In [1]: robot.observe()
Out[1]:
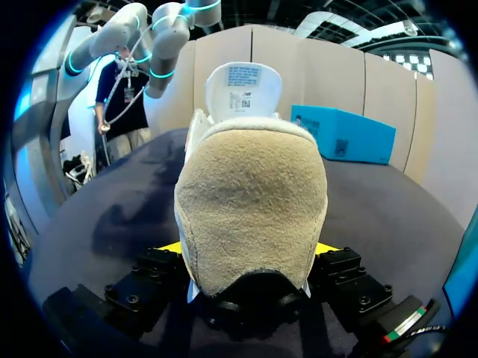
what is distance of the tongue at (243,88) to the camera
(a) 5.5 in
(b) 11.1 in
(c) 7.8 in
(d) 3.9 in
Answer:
a
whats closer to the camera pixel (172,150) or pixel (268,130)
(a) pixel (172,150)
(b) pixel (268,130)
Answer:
b
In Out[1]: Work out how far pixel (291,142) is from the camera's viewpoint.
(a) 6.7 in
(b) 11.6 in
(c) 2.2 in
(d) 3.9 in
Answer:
c
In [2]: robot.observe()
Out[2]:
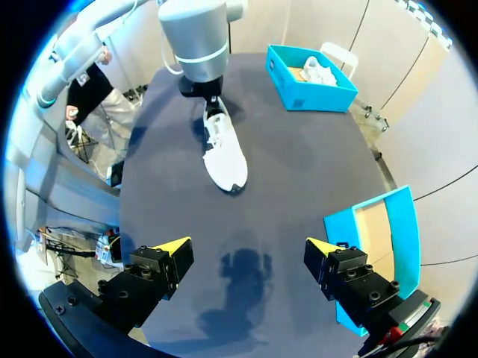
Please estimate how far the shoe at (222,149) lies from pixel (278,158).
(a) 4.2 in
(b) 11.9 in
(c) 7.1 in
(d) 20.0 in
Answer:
c
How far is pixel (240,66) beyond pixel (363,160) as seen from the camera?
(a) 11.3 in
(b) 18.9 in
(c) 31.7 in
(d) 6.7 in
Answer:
d
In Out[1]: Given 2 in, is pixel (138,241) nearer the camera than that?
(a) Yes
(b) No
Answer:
b
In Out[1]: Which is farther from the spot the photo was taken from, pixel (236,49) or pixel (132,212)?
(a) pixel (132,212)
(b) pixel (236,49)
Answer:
b
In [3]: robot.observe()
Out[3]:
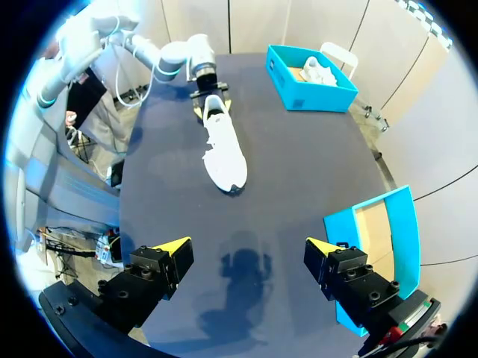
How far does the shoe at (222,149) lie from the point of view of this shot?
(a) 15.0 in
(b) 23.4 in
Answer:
a
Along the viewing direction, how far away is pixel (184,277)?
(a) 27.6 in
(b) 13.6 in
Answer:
b
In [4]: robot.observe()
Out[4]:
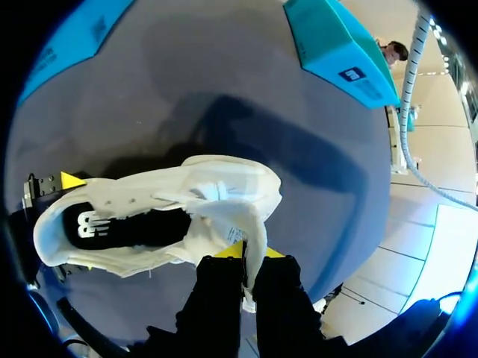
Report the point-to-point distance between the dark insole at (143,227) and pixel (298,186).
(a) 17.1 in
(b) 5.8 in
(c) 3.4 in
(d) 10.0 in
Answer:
d
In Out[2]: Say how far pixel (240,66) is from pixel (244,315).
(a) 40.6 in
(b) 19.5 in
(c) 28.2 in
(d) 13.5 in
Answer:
a
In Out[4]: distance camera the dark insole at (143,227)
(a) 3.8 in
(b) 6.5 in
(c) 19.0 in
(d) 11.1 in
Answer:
b
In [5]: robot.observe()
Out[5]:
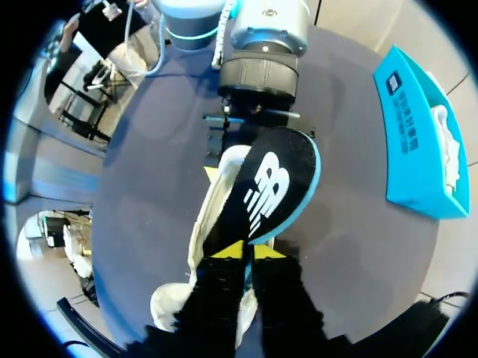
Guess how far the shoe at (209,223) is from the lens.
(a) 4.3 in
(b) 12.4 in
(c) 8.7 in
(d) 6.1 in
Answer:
d
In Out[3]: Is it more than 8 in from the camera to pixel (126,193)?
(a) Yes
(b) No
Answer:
a
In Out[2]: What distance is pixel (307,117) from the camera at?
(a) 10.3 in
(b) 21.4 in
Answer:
b
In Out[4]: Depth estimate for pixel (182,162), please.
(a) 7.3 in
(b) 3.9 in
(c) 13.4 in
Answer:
a
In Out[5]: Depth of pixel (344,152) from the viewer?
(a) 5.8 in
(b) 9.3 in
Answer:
b
